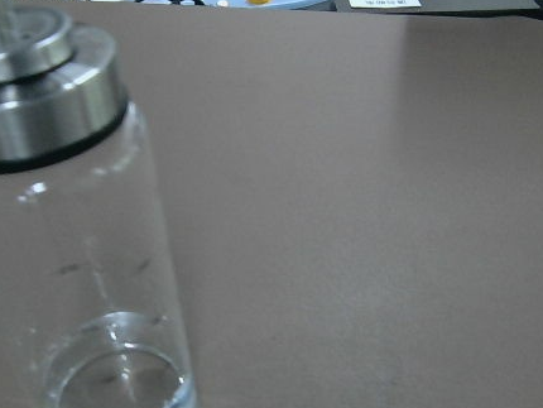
Q: Which has the larger depth value, the surface at (263, 387) or the surface at (67, 318)? Answer in a sentence.
A: That would be the surface at (263, 387).
Q: Tell me the distance between the surface at (4, 252) and the surface at (263, 387). Round it. Tell me briefly.
A: Estimated: 6 in.
Q: camera to the surface at (35, 32) distance pls
Round it. Answer in a sentence.
A: The camera is 5 in from the surface at (35, 32).
